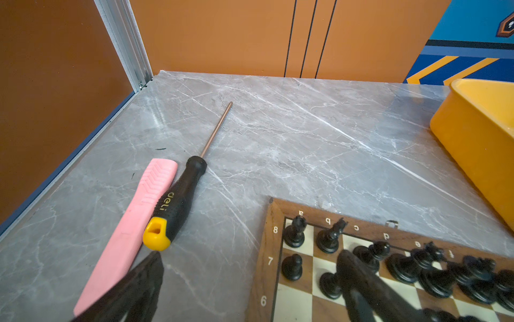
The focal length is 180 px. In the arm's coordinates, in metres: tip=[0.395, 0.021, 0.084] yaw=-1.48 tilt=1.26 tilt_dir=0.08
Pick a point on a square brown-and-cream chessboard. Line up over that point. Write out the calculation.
Square brown-and-cream chessboard: at (282, 300)
Going straight down, the gripper lands at: (246, 295)
Offset right in the image ≈ 0.026 m
Offset up in the image ≈ -0.006 m
Image right, in the arm's axes = (cos(yaw), sin(yaw)) = (cos(-1.48), sin(-1.48)) = (0.091, -0.996)
Image up, in the arm's axes = (-sin(yaw), cos(yaw)) = (0.996, 0.091)
Move = offset right · image right + offset up · image up = 0.026 · (0.091, -0.996) + (-0.006) · (0.996, 0.091) = (-0.004, -0.026) m
Goal = tip + move = (0.395, 0.021) + (-0.004, -0.026) = (0.391, -0.005) m
Length of the move = √((-0.004)² + (-0.026)²) = 0.026 m
Lined up before moving (within 0.02 m)? 0.026 ≥ 0.02, so no
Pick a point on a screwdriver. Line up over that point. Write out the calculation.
Screwdriver: at (172, 209)
Going straight down, the gripper lands at: (246, 295)
Offset right in the image ≈ -0.067 m
Offset up in the image ≈ 0.054 m
Image right, in the arm's axes = (cos(yaw), sin(yaw)) = (cos(-1.48), sin(-1.48)) = (0.091, -0.996)
Image up, in the arm's axes = (-sin(yaw), cos(yaw)) = (0.996, 0.091)
Move = offset right · image right + offset up · image up = -0.067 · (0.091, -0.996) + 0.054 · (0.996, 0.091) = (0.048, 0.072) m
Goal = tip + move = (0.395, 0.021) + (0.048, 0.072) = (0.443, 0.093) m
Length of the move = √(0.048² + 0.072²) = 0.087 m
Lined up before moving (within 0.02 m)? 0.087 ≥ 0.02, so no
